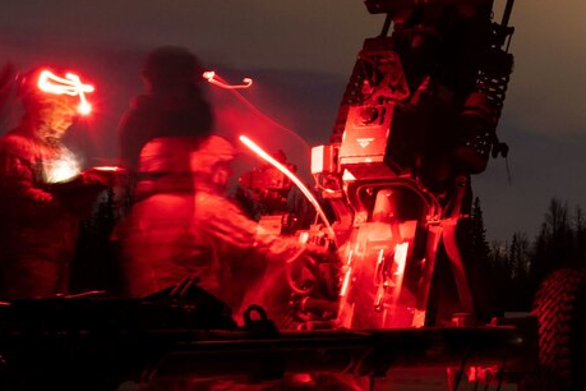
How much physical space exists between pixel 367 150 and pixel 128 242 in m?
2.11

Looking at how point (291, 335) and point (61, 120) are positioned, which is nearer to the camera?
point (291, 335)

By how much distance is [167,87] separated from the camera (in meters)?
11.8

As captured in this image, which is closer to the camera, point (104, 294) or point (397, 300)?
point (104, 294)

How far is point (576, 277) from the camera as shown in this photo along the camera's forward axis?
34.2 ft

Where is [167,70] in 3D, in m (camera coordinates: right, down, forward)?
(-1.11, -1.10, 11.82)

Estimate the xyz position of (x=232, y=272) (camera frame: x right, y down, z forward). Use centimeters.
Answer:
(-50, 64, 1125)

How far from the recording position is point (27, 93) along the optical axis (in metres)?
11.0

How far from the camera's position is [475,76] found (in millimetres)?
11802

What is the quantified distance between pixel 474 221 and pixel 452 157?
0.61 m

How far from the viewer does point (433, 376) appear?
63.2ft

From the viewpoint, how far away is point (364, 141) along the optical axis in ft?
36.9

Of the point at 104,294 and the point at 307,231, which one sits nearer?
the point at 104,294

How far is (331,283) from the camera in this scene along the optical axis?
11.3 meters

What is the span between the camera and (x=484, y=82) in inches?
466

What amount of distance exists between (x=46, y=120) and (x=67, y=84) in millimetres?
355

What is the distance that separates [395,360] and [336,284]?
2472 mm

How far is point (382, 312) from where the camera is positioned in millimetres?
10776

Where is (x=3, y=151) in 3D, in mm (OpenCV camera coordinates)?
(-2355, -354, 10781)

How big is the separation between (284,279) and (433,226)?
1.33 m

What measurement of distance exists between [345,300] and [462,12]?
278 centimetres
